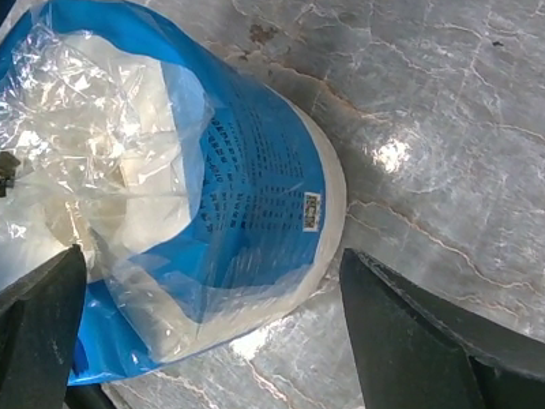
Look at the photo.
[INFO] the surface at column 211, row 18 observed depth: 25.3 centimeters.
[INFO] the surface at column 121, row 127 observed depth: 12.5 centimeters.
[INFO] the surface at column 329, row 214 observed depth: 20.1 centimeters.
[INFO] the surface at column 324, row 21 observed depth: 23.2 centimeters.
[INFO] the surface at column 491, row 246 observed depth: 20.7 centimeters.
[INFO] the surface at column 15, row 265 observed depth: 13.1 centimeters.
